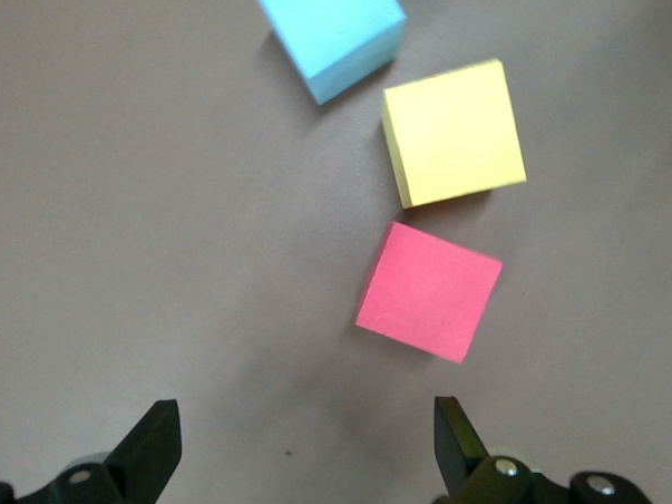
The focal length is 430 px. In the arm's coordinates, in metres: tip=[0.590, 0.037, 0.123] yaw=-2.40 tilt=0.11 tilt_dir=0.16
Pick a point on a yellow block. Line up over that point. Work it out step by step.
Yellow block: at (453, 131)
Spot straight below the gripper: (335, 326)
Error right in the image ~ 0.067 m
Error up in the image ~ 0.116 m
Image right, in the arm's axes = (cos(yaw), sin(yaw)) = (cos(-2.40), sin(-2.40)) = (-0.737, -0.675)
Image up, in the arm's axes = (-sin(yaw), cos(yaw)) = (0.675, -0.737)
Move = error right * image right + error up * image up = 0.067 * (-0.737, -0.675) + 0.116 * (0.675, -0.737) = (0.029, -0.131) m
Goal = tip + move = (0.590, 0.037) + (0.029, -0.131) = (0.619, -0.094) m
Distance to move = sqrt(0.029**2 + (-0.131)**2) = 0.134 m
Lined up already (within 0.02 m)? 0.134 >= 0.02, so no
